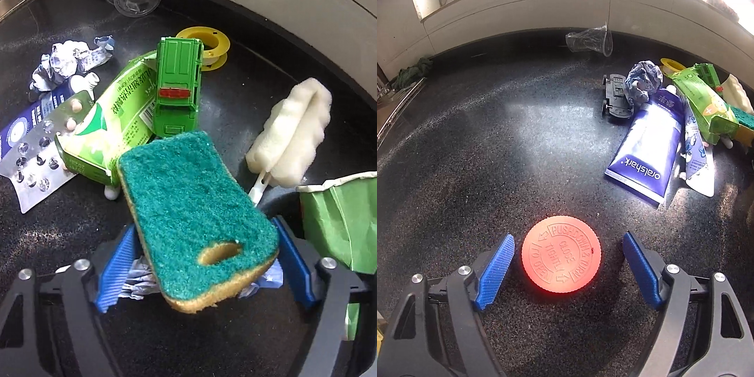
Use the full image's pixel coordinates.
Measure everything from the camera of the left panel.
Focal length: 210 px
### What's the grasp width for the green-topped sponge located at (194, 203)? In centimeters, please. Leave out the unit.
6.0

### How far away does the green-topped sponge located at (194, 203) sit from the point where this was shot? In centimeters, please. Leave out the unit.
10.8

